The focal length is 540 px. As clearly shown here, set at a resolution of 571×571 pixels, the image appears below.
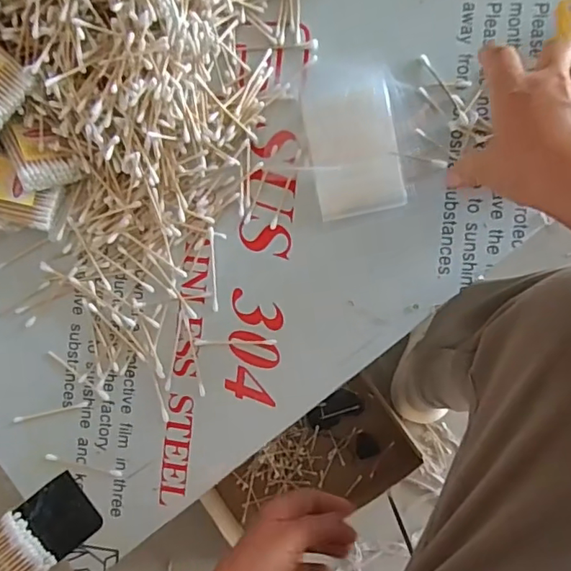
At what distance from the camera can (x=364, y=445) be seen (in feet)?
2.892

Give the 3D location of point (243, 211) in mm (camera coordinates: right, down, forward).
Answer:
(-39, -62, 475)

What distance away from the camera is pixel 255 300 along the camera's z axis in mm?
468

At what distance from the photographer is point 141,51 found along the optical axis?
1.403ft

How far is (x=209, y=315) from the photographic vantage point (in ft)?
1.534

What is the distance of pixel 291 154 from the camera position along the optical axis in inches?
18.75

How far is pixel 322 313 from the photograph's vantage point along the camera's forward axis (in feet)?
1.512

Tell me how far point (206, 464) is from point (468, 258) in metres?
0.279

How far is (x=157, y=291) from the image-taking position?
472 millimetres

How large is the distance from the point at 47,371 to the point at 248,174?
0.251 metres

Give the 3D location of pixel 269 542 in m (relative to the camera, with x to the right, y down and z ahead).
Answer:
(-0.013, 0.202, 0.409)

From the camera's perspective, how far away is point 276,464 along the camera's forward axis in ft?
2.892

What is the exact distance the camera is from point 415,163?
1.527 ft

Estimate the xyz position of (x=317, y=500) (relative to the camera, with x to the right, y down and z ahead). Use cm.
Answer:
(2.8, 19.7, 48.2)

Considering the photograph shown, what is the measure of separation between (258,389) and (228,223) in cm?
14.5

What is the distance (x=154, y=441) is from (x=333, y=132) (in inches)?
12.00

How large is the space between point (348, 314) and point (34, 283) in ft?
0.919

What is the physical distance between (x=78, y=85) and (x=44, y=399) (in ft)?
0.894
